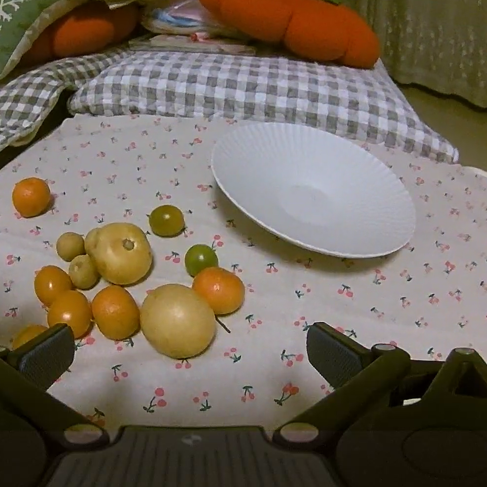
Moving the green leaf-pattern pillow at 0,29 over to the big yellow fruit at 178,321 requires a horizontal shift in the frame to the right.
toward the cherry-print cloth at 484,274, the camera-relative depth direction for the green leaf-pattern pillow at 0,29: closer
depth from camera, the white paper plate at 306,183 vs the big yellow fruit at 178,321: farther
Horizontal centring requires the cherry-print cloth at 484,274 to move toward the left.
